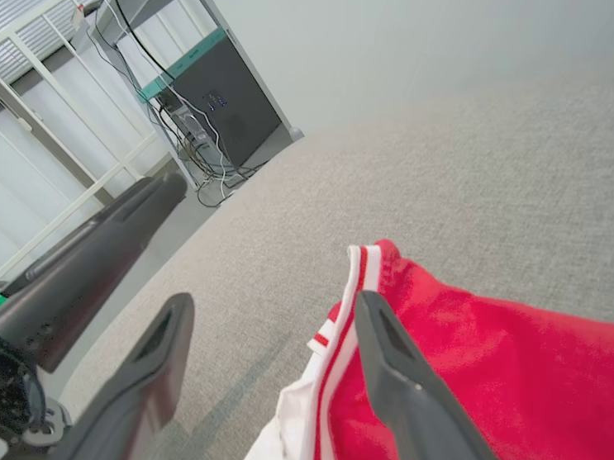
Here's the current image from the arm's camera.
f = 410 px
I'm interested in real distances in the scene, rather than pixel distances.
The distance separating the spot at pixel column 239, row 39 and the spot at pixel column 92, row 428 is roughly 101.4 cm.
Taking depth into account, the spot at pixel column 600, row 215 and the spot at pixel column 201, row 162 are 169.3 cm apart.
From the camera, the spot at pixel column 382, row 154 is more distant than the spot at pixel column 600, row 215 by 20.1 cm.
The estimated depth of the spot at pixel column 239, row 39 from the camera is 95.2 cm.
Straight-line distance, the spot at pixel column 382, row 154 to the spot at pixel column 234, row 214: 21.4 cm.
